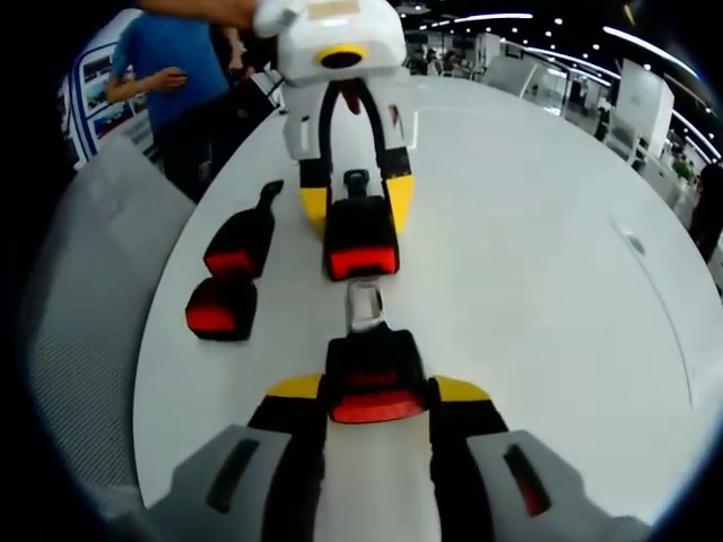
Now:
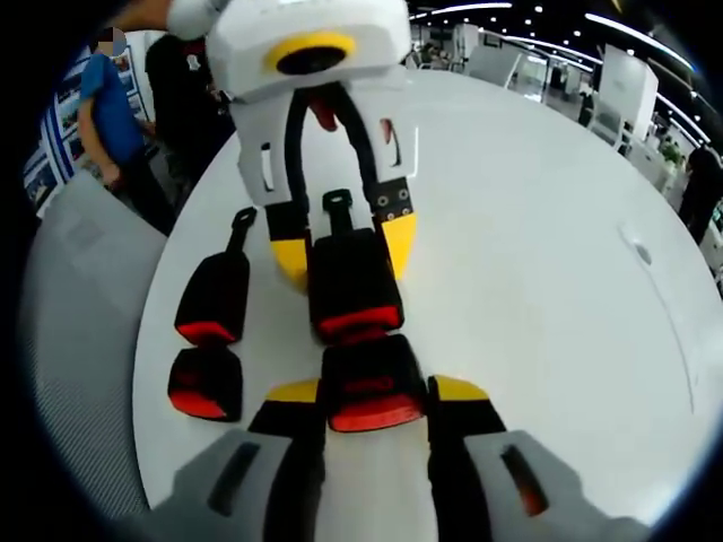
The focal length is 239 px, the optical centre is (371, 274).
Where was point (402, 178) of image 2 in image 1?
[403, 148]
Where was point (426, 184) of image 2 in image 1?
[431, 169]
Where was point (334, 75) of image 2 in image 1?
[357, 72]
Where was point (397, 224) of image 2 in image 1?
[398, 182]
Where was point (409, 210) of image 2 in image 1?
[408, 172]
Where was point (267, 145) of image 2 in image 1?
[306, 117]
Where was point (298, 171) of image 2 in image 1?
[327, 140]
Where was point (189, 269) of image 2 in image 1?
[217, 226]
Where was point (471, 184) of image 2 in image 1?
[471, 171]
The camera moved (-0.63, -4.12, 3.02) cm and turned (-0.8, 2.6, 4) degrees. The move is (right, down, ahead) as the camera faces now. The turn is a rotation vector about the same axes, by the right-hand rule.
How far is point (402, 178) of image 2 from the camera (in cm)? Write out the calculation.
Match in image 1: (403, 148)
Lens distortion: too large to triangulate
Depth by eye ≈ 12.4 cm
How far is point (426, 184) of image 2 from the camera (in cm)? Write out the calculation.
Match in image 1: (431, 169)
Lens distortion: too large to triangulate
Depth by eye ≈ 23.7 cm
